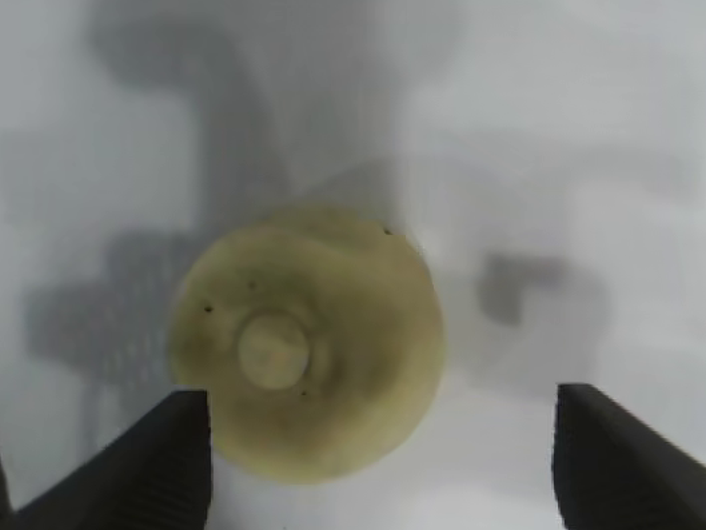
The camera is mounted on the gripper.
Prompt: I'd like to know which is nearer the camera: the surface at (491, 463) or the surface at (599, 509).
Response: the surface at (599, 509)

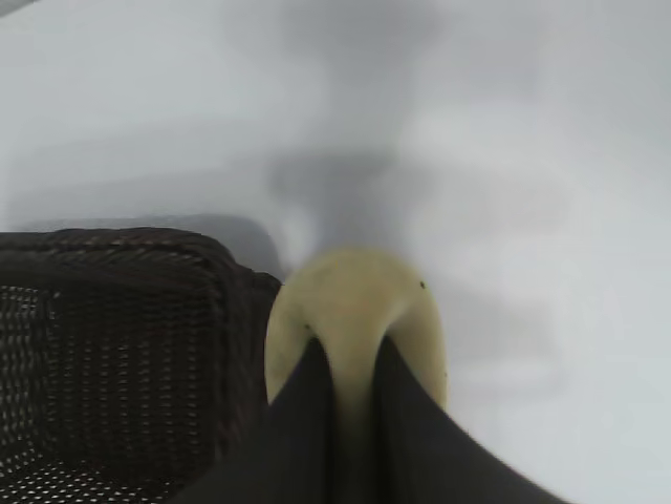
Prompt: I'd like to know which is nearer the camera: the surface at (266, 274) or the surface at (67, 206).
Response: the surface at (266, 274)

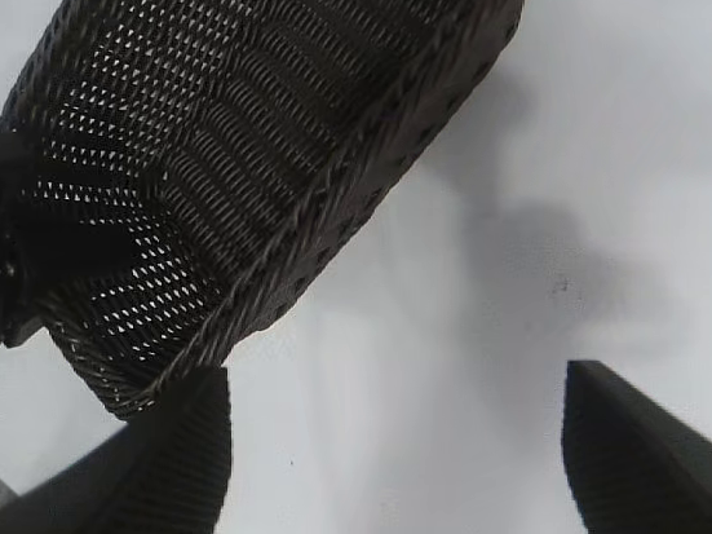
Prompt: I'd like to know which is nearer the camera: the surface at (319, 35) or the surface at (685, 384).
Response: the surface at (685, 384)

